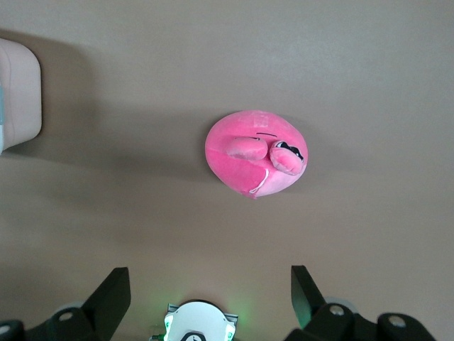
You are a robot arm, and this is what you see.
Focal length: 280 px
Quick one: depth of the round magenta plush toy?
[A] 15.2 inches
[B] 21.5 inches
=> A
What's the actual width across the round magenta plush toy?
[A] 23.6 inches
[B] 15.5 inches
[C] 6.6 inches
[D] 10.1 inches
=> C
